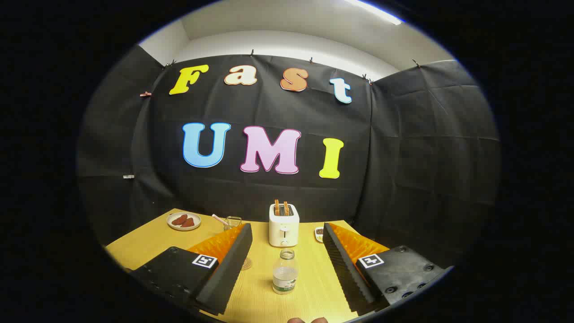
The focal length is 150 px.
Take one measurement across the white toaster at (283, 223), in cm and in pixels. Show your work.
Actual size: about 11.8 cm
Endpoints: (268, 223), (299, 223)
Size in pixels = 299 - 268 = 31 px
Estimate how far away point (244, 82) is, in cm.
78.3
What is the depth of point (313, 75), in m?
0.865
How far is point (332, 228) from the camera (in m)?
0.126
